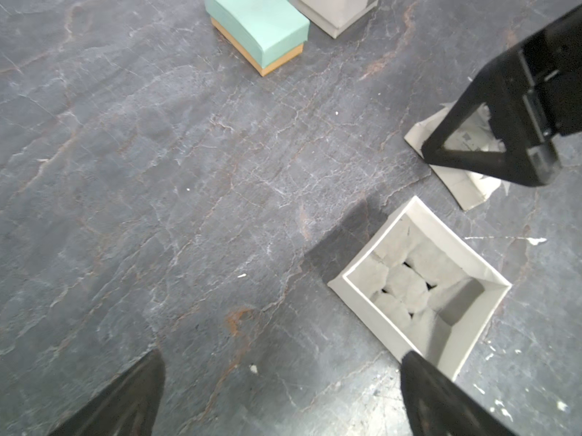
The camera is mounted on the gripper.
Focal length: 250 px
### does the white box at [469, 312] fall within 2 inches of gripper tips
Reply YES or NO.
NO

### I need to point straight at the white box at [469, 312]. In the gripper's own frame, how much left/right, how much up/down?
right: 4.7 inches, down: 1.4 inches

